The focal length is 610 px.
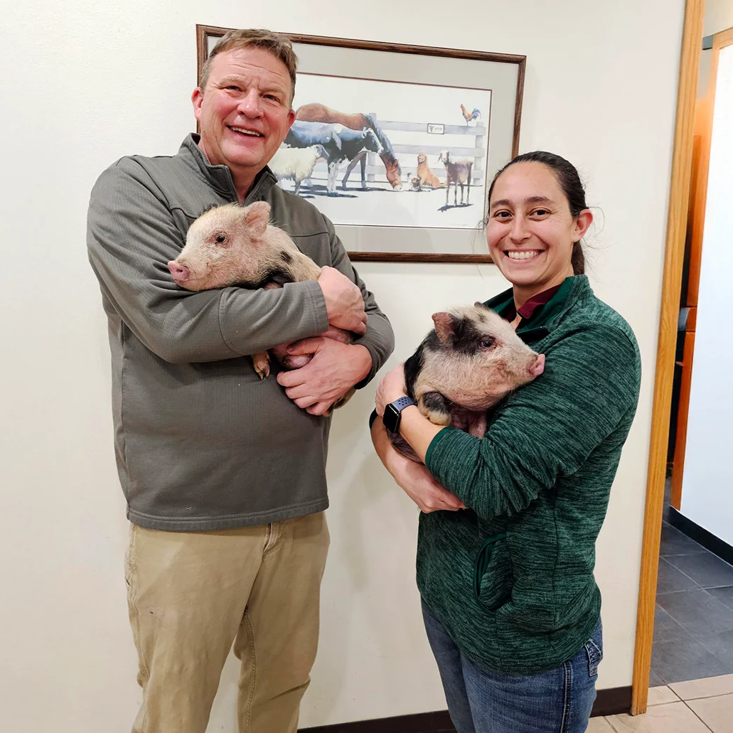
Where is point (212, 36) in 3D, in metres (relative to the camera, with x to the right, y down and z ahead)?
(-0.47, -1.01, 1.86)

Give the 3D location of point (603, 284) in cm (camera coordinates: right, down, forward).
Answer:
(91, -31, 231)

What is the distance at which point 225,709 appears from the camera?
7.43ft

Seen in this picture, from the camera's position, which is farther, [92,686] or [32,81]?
[92,686]

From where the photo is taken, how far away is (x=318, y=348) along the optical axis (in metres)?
1.50

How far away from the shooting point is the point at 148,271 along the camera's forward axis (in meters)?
1.32

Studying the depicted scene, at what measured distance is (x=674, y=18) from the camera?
2.18 metres

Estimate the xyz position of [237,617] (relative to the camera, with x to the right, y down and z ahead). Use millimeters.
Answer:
(-352, 686, 1663)

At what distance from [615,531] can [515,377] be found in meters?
1.59

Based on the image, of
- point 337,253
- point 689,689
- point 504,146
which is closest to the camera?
point 337,253

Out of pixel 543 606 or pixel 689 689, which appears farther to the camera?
pixel 689 689

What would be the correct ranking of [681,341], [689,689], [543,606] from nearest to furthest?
[543,606] < [689,689] < [681,341]

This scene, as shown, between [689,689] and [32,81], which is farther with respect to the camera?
[689,689]

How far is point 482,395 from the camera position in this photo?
128 centimetres

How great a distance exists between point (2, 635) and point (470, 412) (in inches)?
72.0

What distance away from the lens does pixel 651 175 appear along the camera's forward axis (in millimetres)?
2257

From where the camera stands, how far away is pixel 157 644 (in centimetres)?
158

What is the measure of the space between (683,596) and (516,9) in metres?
3.15

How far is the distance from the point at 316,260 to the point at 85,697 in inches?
69.5

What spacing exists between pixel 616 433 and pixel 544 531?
0.82 feet

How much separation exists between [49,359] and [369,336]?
1.10 m

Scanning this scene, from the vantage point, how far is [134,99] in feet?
6.14

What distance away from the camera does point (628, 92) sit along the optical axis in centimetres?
219
